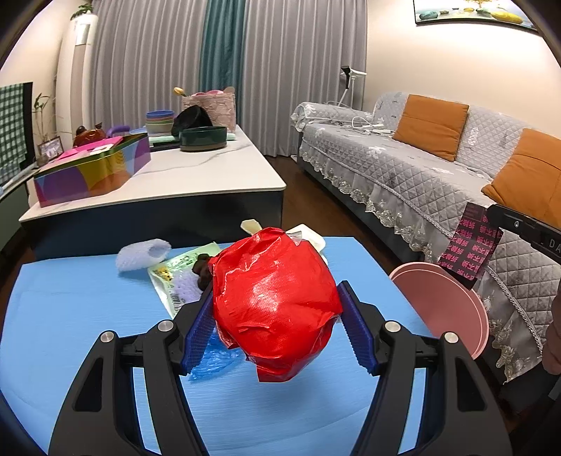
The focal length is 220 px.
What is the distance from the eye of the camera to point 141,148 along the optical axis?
0.395 meters

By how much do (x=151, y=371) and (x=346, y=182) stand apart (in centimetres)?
110.3

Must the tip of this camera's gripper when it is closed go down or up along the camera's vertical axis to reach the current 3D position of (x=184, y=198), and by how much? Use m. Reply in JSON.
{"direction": "up", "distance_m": 0.079}

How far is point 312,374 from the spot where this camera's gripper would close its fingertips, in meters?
0.127

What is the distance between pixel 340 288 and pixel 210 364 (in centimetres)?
15.9

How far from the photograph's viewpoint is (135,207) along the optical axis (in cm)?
27.3

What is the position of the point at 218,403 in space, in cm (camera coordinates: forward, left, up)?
(14.6, 5.8, -16.3)

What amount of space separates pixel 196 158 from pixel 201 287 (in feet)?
1.122

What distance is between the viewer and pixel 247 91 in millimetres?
1720

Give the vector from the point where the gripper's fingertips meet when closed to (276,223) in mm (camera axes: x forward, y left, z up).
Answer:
(226, 7, 44)

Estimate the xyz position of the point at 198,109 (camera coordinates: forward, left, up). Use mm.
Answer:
(596, 271, 391)

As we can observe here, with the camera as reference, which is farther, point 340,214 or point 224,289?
point 340,214

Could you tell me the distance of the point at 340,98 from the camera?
1875mm

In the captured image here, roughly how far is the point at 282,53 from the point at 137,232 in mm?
2140

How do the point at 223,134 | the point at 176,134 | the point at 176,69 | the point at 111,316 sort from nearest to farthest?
1. the point at 111,316
2. the point at 223,134
3. the point at 176,134
4. the point at 176,69

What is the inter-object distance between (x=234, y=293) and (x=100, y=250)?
14.05 inches

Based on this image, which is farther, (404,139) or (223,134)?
(404,139)

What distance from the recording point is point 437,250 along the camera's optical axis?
53.9 centimetres

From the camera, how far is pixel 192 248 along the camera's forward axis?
0.328 metres

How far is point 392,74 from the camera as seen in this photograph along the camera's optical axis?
4.610ft

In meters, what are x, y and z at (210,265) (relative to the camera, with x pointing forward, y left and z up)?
(0.108, 0.037, -0.019)

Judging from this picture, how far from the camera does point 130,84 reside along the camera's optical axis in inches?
51.68

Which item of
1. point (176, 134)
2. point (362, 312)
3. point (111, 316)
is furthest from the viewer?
point (176, 134)

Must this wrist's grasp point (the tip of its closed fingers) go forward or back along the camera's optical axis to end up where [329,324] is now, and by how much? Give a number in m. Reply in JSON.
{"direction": "back", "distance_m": 0.035}

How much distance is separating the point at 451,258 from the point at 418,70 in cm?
184.2

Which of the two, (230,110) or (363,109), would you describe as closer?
(230,110)

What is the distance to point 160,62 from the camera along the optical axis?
1.313m
